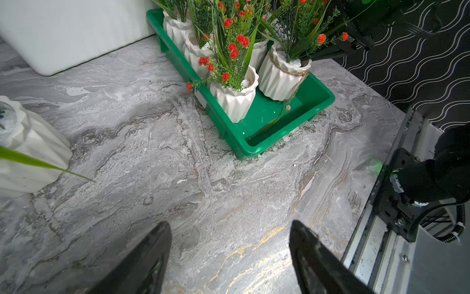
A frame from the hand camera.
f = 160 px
Would the orange-flowered potted gypsophila at column 234, row 100 remain out ahead of the end effector after it moves 9 cm forward? Write 1 for yes and 0 for no.
Answer: 1
To line the hand up with the pot at column 279, row 82, how far left or right, and how far up or down? Roughly is fine.
Answer: To center the pot at column 279, row 82 on the tool axis, the gripper moves 10 cm right and 3 cm up.
How far do I need to slide sideways to line up with the green storage box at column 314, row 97? Roughly is fine.
Answer: Centering the tool tip on the green storage box calls for a sideways translation of 18 cm right.
Is the green storage box still farther away than 70 cm along the line the tool tip is pointing? Write 1 for yes and 0 for no.
Answer: 0
In the wrist-mounted camera's picture, how far above or below the tool's aim does the orange-flowered potted gypsophila at column 234, row 100 appear? Roughly is fine.
Answer: The TCP, moving up or down in the tool frame to center on the orange-flowered potted gypsophila at column 234, row 100, needs to go 2 cm up.
What's the remaining forward stroke to the pot at column 279, row 82? Roughly is fine.
Answer: Ignoring sideways offset, the pot at column 279, row 82 is ahead of the fingertips along the tool axis by 28 cm.
